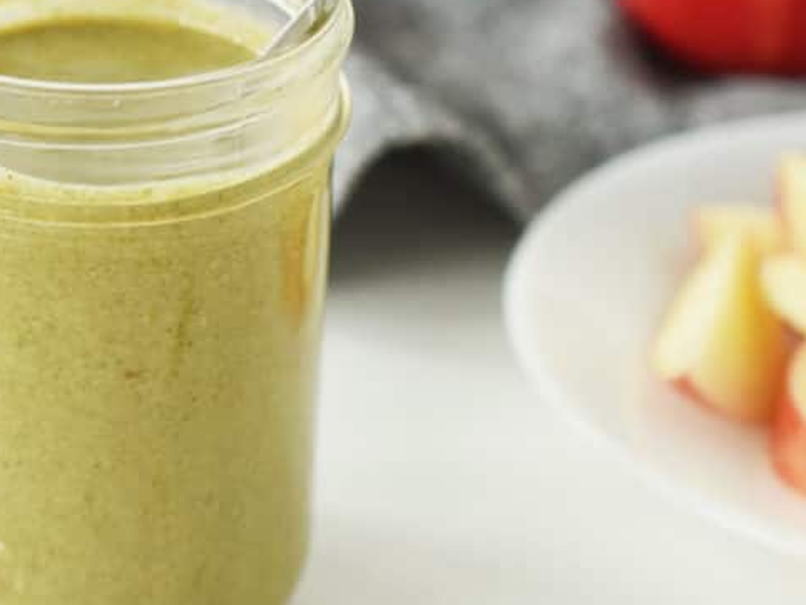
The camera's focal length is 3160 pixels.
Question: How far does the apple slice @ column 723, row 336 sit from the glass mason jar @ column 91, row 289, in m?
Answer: 0.136

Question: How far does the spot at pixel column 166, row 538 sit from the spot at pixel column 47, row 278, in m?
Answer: 0.049

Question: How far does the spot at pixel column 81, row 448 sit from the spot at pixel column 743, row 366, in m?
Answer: 0.135

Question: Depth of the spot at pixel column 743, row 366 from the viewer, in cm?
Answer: 54.9

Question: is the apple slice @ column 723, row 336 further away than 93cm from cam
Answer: nope

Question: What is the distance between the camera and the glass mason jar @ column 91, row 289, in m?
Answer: 0.468

